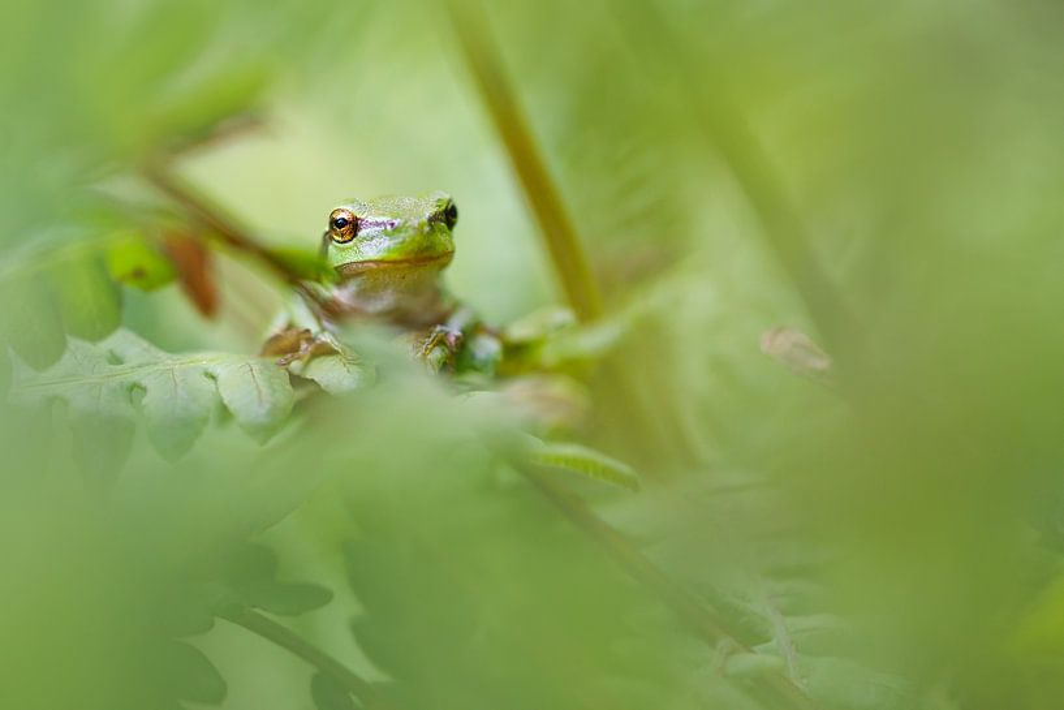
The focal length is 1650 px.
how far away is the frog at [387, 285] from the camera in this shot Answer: It's roughly 6.8 in from the lens.
